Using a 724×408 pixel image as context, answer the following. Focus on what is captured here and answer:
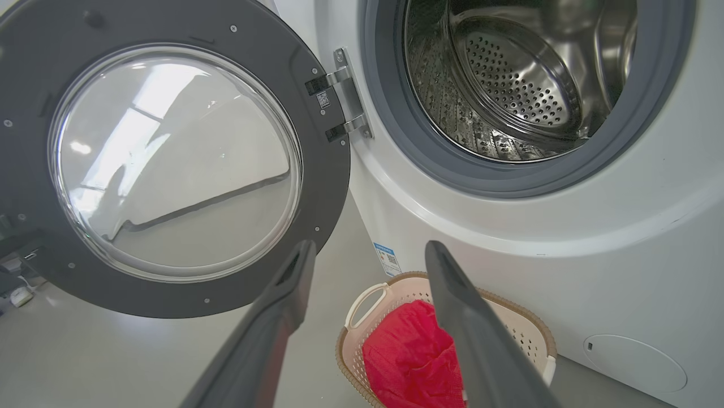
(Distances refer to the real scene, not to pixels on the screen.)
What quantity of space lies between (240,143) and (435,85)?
1.293 ft

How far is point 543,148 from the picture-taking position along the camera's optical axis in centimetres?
52.2

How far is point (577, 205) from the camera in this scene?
281 mm

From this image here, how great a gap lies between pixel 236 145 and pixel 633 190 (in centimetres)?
42.8

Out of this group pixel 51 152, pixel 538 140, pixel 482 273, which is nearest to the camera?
pixel 51 152

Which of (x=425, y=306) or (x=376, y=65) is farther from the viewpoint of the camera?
(x=425, y=306)

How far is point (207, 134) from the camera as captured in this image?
0.344 meters

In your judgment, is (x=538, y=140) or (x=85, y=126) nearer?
(x=85, y=126)

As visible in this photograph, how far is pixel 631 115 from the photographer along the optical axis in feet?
0.685

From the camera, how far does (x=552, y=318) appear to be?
36.4 centimetres

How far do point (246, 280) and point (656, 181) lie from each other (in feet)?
1.587

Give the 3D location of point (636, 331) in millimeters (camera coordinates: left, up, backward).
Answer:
(-305, -143, -287)

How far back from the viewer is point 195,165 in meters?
0.353

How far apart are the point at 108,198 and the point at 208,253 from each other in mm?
135

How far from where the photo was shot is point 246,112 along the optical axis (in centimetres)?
35.0

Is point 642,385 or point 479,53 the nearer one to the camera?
point 642,385

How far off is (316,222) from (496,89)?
0.446 meters

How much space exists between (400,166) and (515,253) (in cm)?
19.8

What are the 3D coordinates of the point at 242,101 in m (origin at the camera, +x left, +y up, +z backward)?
(0.145, 0.124, -0.345)

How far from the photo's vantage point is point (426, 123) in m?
0.425

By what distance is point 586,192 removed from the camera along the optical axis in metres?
0.269

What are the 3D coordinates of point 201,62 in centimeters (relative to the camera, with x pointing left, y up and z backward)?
(18.1, 16.0, -31.4)

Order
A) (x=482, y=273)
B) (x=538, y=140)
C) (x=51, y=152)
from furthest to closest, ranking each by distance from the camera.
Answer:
(x=538, y=140) → (x=482, y=273) → (x=51, y=152)
